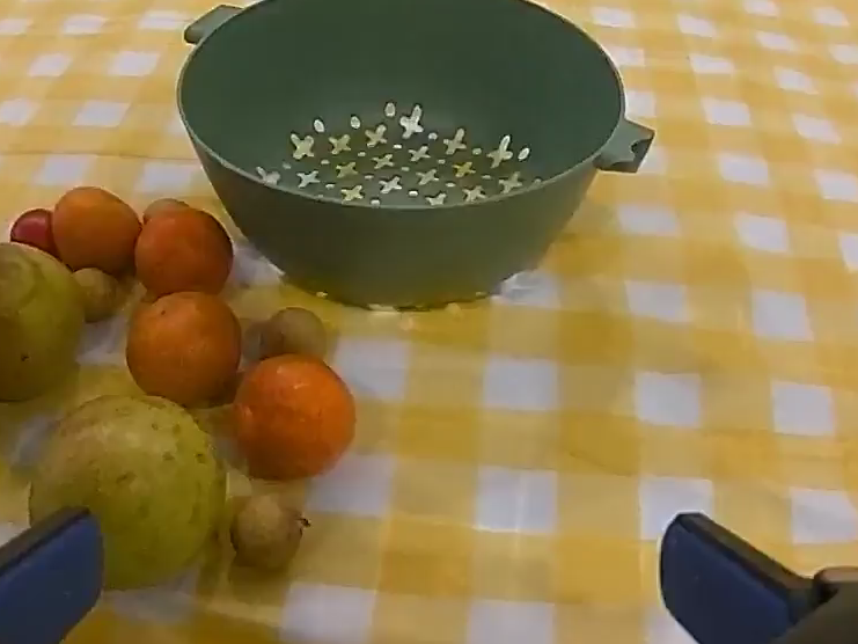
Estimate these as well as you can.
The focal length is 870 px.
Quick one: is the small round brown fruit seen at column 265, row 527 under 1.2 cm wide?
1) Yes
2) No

2

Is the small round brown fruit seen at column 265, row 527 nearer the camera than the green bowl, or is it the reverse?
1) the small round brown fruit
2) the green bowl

1

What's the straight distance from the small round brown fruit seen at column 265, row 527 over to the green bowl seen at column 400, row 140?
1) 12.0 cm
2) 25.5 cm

2

